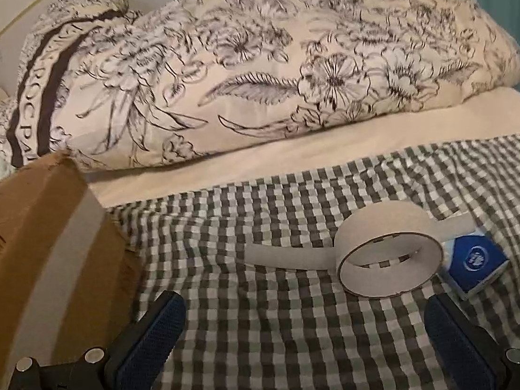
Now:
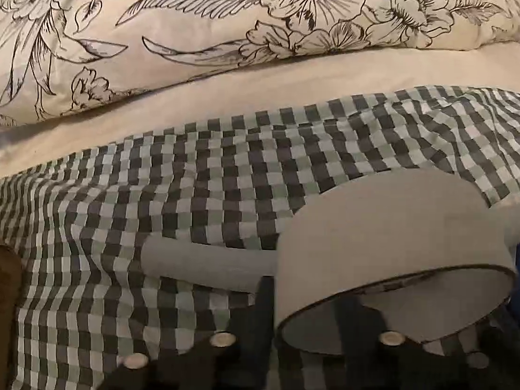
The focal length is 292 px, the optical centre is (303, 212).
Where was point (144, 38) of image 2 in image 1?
[219, 116]
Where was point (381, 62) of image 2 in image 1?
[383, 129]
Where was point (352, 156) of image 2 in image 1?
[362, 197]
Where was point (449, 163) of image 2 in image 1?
[419, 197]
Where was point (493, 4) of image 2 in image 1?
[473, 63]
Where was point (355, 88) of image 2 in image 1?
[364, 151]
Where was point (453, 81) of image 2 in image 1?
[433, 138]
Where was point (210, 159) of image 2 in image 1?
[277, 201]
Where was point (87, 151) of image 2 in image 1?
[184, 194]
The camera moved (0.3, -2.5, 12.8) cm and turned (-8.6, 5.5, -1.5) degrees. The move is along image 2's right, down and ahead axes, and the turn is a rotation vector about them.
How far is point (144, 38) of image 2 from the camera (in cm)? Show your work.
Same point in image 1: (219, 116)
Lens distortion: too large to triangulate
Depth by eye ≈ 19.9 cm
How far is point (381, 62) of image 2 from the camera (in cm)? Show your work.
Same point in image 1: (383, 129)
Lens distortion: too large to triangulate
Depth by eye ≈ 26.6 cm
